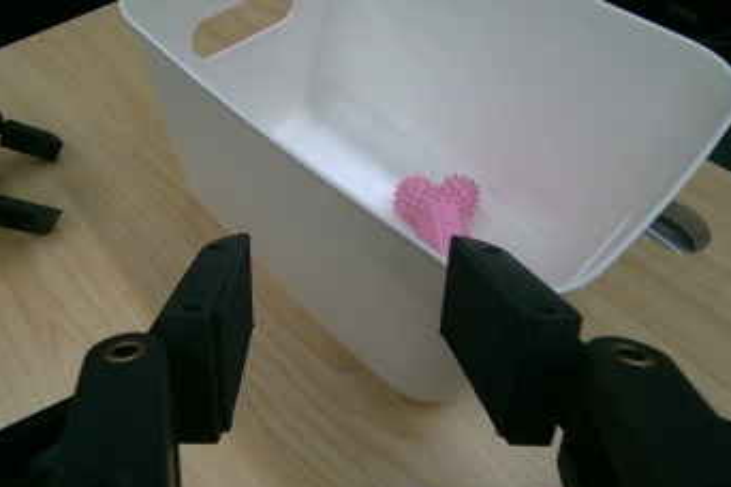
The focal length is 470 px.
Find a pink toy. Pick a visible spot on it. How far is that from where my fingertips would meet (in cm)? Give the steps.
Where the fingertips would meet: at (348, 283), depth ≈ 11.2 cm
Pink toy: at (437, 206), depth ≈ 30.2 cm
Ahead = object depth − fingertip depth = 30.2 − 11.2 = 19.0 cm
Right of the fingertips ≈ 7.3 cm
Down from the fingertips ≈ -3.9 cm
Straight-line distance = √(ahead² + right² + down²) = √(19.0² + 7.3² + (-3.9)²) = 20.7 cm
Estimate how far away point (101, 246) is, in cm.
32.8
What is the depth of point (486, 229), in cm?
32.7
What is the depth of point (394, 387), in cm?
25.7
